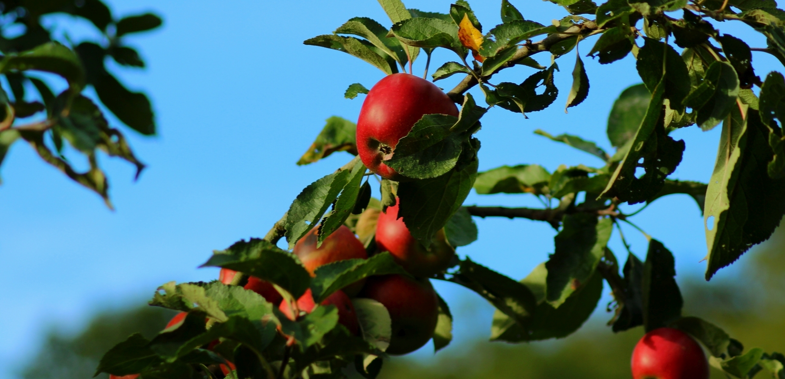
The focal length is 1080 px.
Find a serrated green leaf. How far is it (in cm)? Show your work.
Location: (264, 264)
Edges: (214, 251), (310, 279)
Span in the image = sqrt((310 - 214)^2 + (279 - 251)^2) = 100 px
Real span: about 6.2 cm
Depth = focal length * real span / span in the image = 1080 * 6.2 / 100 = 67.0 cm
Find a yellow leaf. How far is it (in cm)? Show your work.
Location: (470, 37)
Edges: (463, 14), (481, 61)
Span in the image = sqrt((481 - 463)^2 + (61 - 14)^2) = 50 px
Real span: about 3.5 cm
Depth = focal length * real span / span in the image = 1080 * 3.5 / 50 = 75.6 cm
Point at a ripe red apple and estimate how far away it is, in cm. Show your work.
Location: (395, 117)
Edges: (360, 158), (426, 80)
Span in the image = sqrt((426 - 360)^2 + (158 - 80)^2) = 102 px
Real span: about 7.1 cm
Depth = focal length * real span / span in the image = 1080 * 7.1 / 102 = 75.2 cm
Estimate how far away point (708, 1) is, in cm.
75.8
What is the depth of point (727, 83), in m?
0.715
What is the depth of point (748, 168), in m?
0.742
